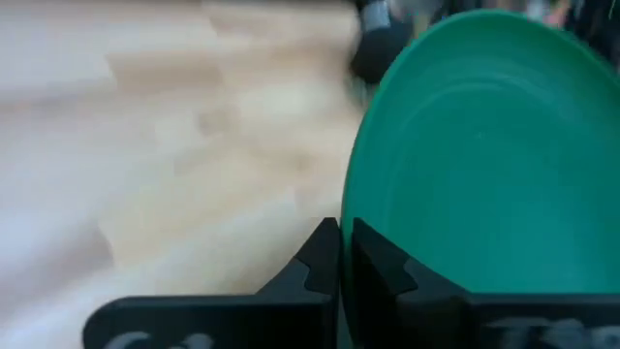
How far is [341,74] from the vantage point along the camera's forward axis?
441mm

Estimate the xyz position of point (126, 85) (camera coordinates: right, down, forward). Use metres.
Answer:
(-0.156, -0.077, 0.260)

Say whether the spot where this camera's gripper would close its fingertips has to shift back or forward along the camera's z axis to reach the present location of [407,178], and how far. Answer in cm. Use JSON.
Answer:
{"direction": "forward", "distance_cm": 3.1}

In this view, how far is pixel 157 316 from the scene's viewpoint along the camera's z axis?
35 mm

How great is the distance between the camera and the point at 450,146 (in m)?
0.15

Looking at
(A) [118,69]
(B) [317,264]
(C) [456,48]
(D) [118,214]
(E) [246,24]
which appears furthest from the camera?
(E) [246,24]

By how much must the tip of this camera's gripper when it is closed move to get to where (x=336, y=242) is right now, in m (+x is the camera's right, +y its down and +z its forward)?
(-0.004, -0.002, -0.025)

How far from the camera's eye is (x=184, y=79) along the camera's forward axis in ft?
0.96

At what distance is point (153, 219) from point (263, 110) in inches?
6.26

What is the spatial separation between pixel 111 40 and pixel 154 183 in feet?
0.45

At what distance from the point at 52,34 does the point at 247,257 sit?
0.765 ft

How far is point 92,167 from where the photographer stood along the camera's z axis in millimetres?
221

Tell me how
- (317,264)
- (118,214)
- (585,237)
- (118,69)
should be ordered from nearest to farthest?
(317,264)
(585,237)
(118,214)
(118,69)

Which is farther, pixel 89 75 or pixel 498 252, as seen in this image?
pixel 89 75

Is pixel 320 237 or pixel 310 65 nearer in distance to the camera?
pixel 320 237

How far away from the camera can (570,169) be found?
6.83 inches

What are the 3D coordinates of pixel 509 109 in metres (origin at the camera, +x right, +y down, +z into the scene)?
(0.104, -0.037, 0.165)

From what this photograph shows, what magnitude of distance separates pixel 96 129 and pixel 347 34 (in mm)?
393

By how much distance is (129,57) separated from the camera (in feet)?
0.89

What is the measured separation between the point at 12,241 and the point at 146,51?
185 millimetres

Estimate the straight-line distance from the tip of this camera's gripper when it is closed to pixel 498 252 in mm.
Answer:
96

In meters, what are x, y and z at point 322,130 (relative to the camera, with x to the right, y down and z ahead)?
(0.011, -0.056, 0.369)

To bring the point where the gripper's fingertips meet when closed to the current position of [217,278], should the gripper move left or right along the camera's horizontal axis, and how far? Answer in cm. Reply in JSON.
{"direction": "left", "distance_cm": 8.1}

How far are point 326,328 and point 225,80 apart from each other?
31.8cm

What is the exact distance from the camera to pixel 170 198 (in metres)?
0.24

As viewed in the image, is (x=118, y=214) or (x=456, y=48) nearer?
(x=456, y=48)

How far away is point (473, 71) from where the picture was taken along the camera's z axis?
0.15 meters
